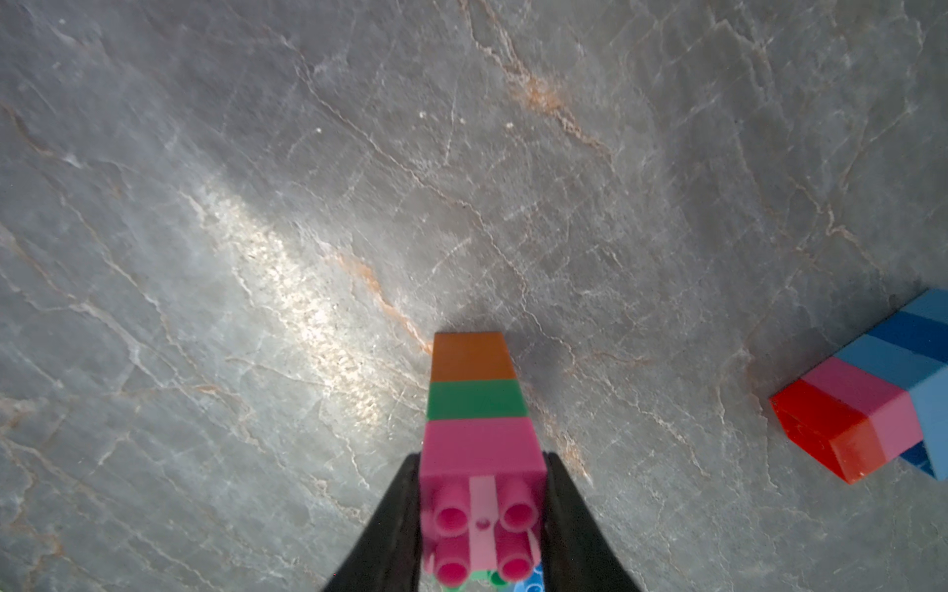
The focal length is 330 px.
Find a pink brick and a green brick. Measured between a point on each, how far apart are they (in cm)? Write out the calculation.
Pink brick: pixel (850, 385), depth ≈ 16.0 cm
Green brick: pixel (465, 399), depth ≈ 10.1 cm
Gap in the image plane ≈ 18.4 cm
Depth gap = 16.0 − 10.1 = 5.9 cm
Total distance = √(gap in the image plane² + depth gap²) = √(18.4² + 5.9²) = 19.3 cm
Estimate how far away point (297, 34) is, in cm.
11.6
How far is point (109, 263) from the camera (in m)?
0.13
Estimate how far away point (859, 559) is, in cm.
22.3
